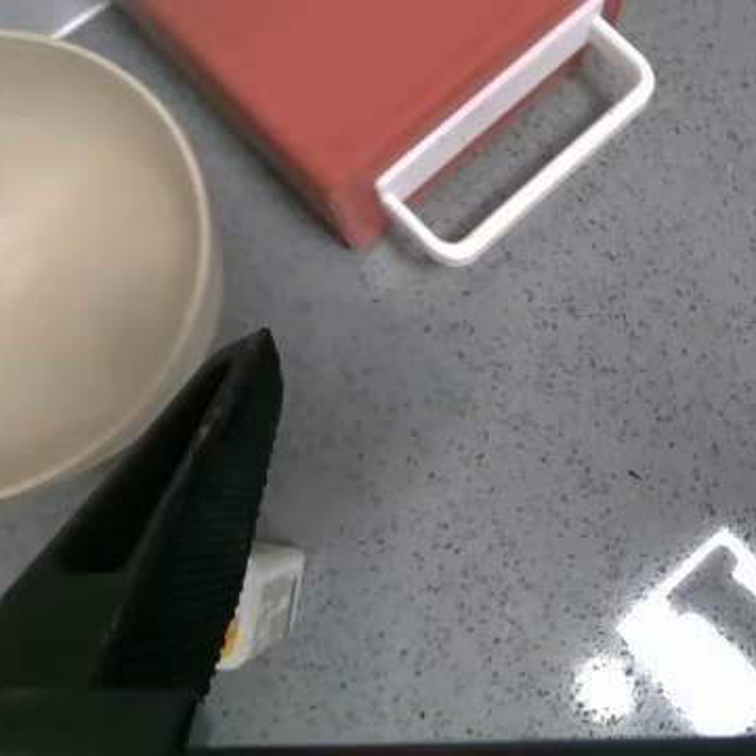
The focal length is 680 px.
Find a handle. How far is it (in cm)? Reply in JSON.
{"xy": [582, 30], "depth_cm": 34.5}
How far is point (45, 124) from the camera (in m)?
0.32
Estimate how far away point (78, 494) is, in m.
0.34
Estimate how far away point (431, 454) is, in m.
0.35
